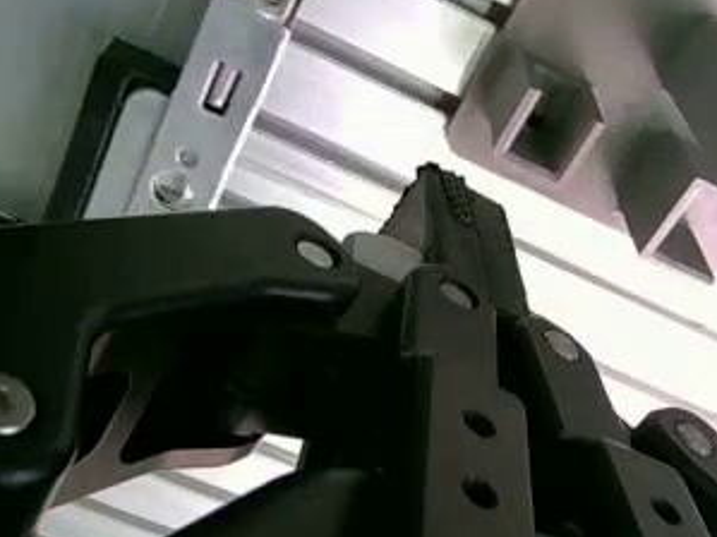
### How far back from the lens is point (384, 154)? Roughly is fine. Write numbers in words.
fifteen inches

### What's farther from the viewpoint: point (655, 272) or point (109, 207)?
point (655, 272)

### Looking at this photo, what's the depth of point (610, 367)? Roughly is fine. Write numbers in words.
seventeen inches

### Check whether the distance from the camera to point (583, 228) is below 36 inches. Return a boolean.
true

